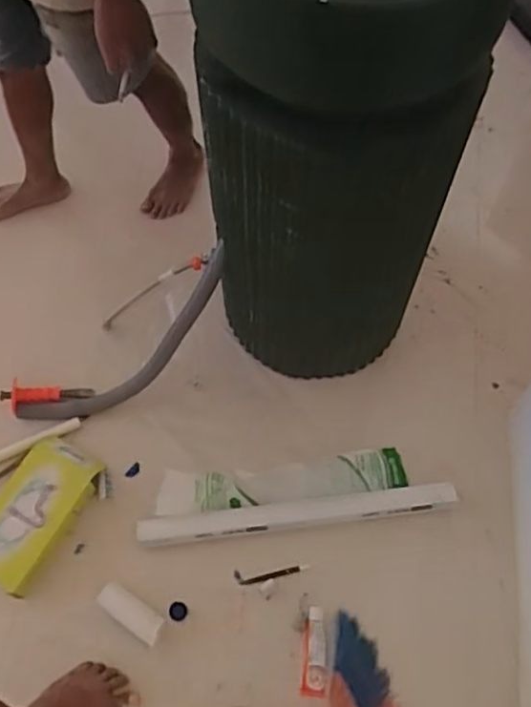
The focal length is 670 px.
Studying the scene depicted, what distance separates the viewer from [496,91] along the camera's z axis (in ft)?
5.577

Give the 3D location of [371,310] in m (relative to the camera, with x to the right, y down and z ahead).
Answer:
(0.197, -0.081, 1.248)

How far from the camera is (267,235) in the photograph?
1034mm

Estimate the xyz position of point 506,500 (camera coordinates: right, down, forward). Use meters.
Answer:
(0.440, 0.266, 1.269)

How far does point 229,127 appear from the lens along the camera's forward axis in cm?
84.9

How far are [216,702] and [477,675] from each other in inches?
17.50

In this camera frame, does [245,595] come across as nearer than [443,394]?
Yes

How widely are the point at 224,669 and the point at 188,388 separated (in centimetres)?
51.5

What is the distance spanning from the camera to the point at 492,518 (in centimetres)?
130.4

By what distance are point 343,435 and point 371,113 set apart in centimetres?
77.2

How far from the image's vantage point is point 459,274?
156.6cm

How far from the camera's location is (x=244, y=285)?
1212 mm

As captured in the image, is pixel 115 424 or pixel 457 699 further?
pixel 115 424

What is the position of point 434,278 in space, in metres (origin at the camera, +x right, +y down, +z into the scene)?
(0.389, -0.176, 1.556)

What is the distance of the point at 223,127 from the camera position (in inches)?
33.76

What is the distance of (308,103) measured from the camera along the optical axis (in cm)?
76.7

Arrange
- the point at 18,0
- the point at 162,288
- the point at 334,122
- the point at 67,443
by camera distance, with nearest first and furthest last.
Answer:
the point at 334,122 → the point at 18,0 → the point at 67,443 → the point at 162,288

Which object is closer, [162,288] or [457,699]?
[457,699]

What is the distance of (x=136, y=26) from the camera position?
3.067 feet

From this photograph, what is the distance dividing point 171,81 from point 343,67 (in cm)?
71.0

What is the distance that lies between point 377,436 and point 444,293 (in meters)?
0.387

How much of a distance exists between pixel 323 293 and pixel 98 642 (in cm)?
71.8

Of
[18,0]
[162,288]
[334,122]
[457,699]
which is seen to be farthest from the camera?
[162,288]
